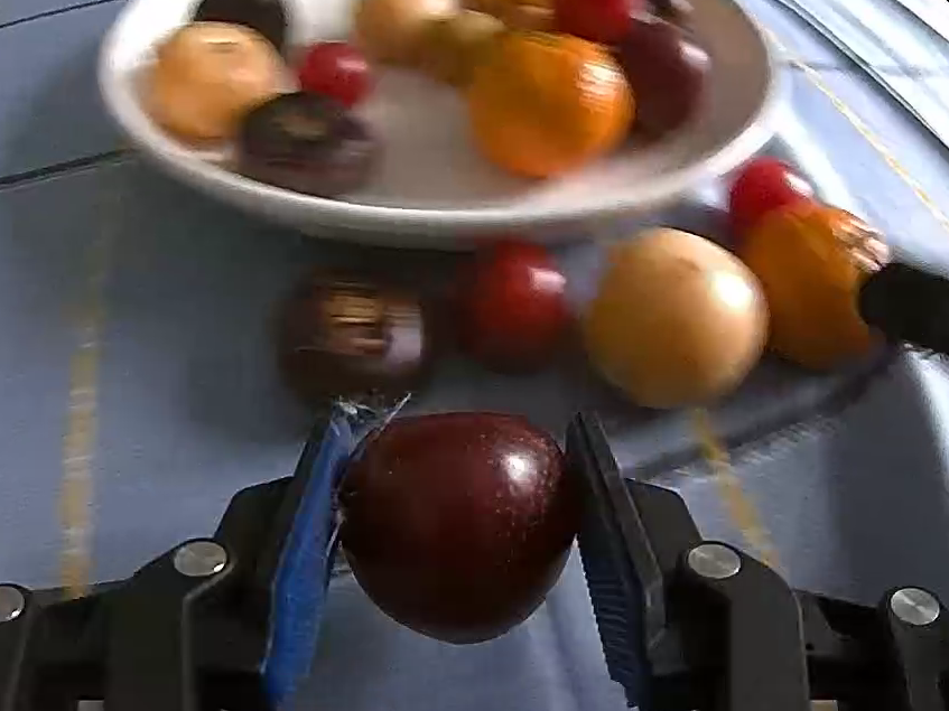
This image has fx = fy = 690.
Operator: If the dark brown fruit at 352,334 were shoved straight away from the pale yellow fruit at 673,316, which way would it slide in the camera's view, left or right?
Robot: left
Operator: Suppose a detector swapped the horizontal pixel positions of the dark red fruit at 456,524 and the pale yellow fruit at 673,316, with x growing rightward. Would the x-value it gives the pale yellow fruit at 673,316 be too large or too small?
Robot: too small
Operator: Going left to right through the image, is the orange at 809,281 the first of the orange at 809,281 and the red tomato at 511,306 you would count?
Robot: no
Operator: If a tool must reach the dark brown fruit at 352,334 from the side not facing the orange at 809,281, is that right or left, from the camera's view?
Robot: left
